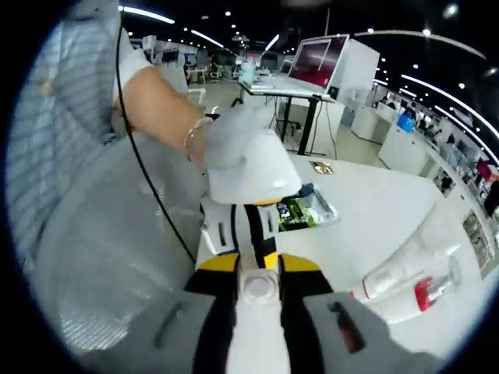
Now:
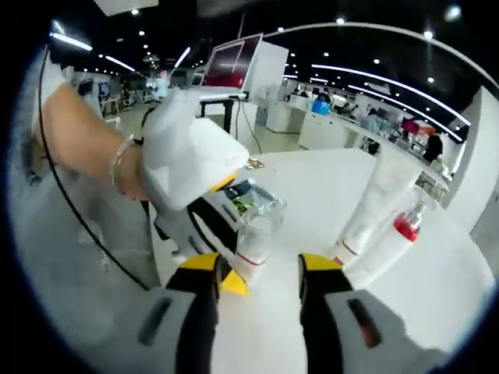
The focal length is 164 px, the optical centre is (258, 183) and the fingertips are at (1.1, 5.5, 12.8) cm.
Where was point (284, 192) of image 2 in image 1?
[342, 205]
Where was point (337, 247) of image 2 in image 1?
[359, 283]
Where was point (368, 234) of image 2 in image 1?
[389, 284]
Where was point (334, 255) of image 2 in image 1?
[351, 289]
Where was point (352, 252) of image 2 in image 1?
[366, 294]
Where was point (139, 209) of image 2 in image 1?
[201, 178]
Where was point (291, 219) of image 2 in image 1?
[340, 237]
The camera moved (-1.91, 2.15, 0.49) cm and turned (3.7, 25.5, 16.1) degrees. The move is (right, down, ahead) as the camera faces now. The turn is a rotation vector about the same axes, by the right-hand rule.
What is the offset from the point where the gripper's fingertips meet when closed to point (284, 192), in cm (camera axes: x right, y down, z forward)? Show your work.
In image 1: (342, 205)
Lens distortion: too large to triangulate
Estimated depth ≈ 37.7 cm
Right of the camera = (x - centre x) · depth / focal length = (284 - 258) · 37.7 / 164 = 6.0 cm
Down from the camera = (y - centre y) · depth / focal length = (192 - 183) · 37.7 / 164 = 2.1 cm
Offset = (right, down, depth) - fingertips = (6.0, 2.1, 37.7) - (1.1, 5.5, 12.8) = (4.9, -3.4, 24.9) cm
Between the fingers? no
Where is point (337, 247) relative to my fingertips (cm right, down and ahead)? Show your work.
In image 1: (359, 283)
Lens distortion: too large to triangulate
Estimated depth ≈ 17.0 cm
Right of the camera ≈ 9.6 cm
Down from the camera ≈ 7.8 cm
Offset = (right, down, depth) - fingertips = (9.6, 7.8, 17.0) - (1.1, 5.5, 12.8) = (8.5, 2.3, 4.2) cm
Between the fingers? no
